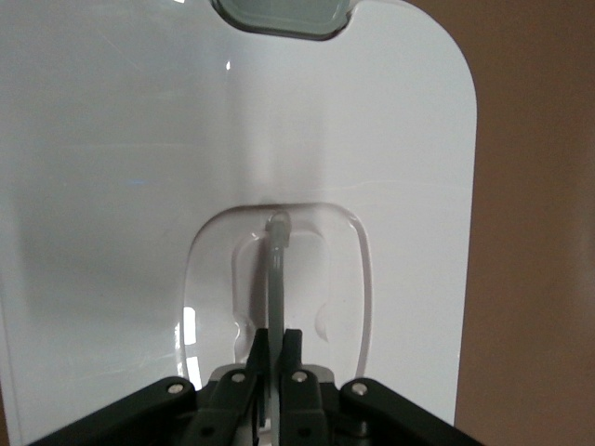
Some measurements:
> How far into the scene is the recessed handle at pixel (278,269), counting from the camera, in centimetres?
approximately 17.2cm
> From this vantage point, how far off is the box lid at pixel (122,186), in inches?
approximately 6.6in
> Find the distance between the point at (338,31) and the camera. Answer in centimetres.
approximately 18.1cm
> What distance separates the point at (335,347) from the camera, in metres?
approximately 0.213m
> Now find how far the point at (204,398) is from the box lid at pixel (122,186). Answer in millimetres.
approximately 106mm
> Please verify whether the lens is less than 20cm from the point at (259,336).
yes
